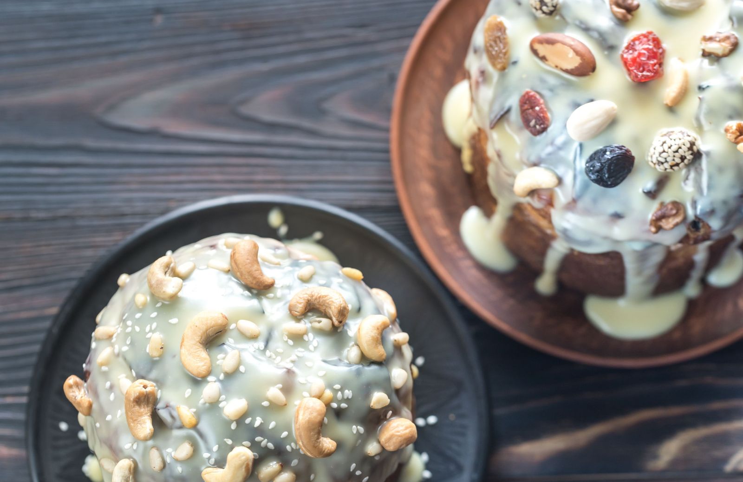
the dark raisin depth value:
42 centimeters.
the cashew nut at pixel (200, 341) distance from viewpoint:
40 centimeters.
